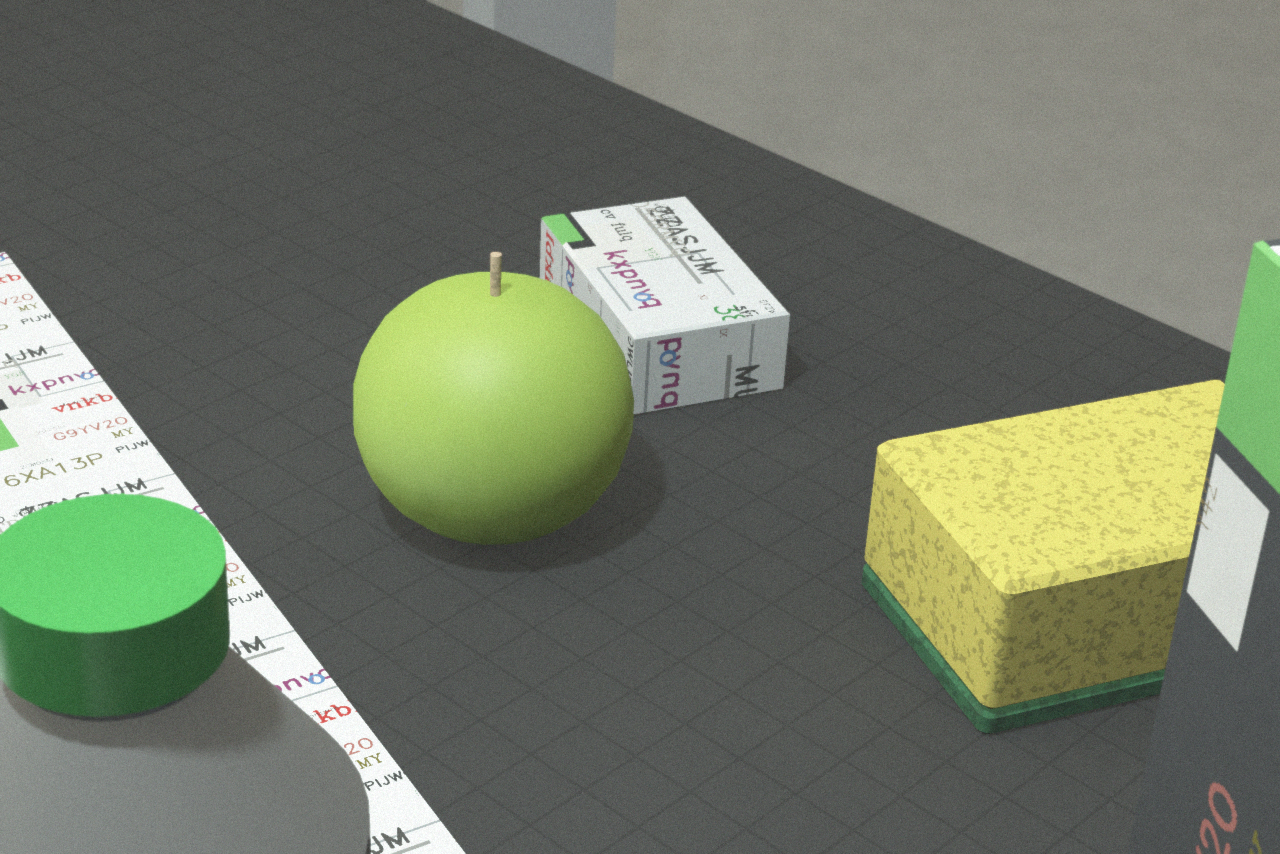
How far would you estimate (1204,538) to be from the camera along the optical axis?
1.136 feet

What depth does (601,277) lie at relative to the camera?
2.041 feet

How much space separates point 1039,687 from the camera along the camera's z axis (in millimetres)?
505

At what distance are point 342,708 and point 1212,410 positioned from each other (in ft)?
0.69

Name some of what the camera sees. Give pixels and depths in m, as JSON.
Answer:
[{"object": "sponge", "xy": [1043, 550], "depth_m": 0.498}]

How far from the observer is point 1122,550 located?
499mm

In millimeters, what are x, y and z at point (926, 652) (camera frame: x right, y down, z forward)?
(63, 50, 525)

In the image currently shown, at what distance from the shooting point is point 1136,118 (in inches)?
104.33

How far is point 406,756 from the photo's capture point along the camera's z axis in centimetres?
49.4

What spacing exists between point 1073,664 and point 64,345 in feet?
0.92

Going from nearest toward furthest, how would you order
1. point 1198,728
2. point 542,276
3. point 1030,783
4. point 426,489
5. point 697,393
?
point 1198,728, point 1030,783, point 426,489, point 697,393, point 542,276

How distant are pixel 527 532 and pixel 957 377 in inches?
5.86

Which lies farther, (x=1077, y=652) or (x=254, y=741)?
(x=1077, y=652)

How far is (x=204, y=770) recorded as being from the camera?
0.30 m

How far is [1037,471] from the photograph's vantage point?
20.61 inches

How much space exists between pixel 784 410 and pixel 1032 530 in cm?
12.4

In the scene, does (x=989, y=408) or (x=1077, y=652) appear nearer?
(x=1077, y=652)

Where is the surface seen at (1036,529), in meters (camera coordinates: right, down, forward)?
(0.084, 0.022, 0.504)
